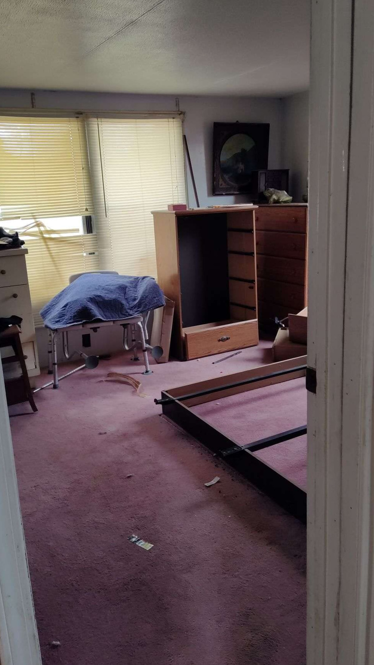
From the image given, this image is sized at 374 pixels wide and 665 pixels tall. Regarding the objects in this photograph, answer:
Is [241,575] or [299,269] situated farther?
[299,269]

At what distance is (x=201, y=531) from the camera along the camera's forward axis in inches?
84.4

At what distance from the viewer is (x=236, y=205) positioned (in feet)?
16.0

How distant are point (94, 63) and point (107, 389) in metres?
2.29

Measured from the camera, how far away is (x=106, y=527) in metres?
2.22

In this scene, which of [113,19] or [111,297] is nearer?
[113,19]

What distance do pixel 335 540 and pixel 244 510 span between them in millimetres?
1073

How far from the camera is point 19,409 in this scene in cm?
360

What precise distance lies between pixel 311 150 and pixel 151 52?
242 cm

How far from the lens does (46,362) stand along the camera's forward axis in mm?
4578

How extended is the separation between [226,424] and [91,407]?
3.36ft

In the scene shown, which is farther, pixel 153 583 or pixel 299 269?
pixel 299 269

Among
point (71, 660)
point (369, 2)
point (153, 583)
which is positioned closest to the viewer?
point (369, 2)

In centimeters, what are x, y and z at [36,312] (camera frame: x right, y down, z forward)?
(-135, -18, 450)

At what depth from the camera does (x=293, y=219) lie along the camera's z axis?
461 cm

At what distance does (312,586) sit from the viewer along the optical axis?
52.2 inches

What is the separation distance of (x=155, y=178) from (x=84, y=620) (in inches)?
156

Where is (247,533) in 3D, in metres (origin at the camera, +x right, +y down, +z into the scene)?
(0.25, 0.84, 2.11)

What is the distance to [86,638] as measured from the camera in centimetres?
166

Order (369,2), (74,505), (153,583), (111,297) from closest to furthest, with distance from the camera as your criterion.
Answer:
(369,2) → (153,583) → (74,505) → (111,297)

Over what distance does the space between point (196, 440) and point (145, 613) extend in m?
1.24

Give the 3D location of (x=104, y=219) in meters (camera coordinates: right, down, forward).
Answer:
(-0.77, -1.06, 4.67)

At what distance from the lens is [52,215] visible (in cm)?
442
